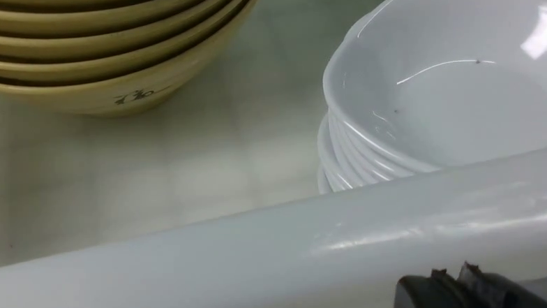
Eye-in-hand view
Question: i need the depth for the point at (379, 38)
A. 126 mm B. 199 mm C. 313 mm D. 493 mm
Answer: C

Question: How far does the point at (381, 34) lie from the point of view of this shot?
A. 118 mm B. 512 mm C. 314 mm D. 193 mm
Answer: C

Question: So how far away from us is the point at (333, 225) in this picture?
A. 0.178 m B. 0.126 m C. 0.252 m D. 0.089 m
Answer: A

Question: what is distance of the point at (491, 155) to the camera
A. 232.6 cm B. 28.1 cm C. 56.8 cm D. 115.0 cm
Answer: B

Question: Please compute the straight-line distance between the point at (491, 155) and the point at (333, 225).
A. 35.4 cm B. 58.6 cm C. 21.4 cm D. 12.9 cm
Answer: D

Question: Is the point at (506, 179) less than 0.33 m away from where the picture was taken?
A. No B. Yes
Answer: B

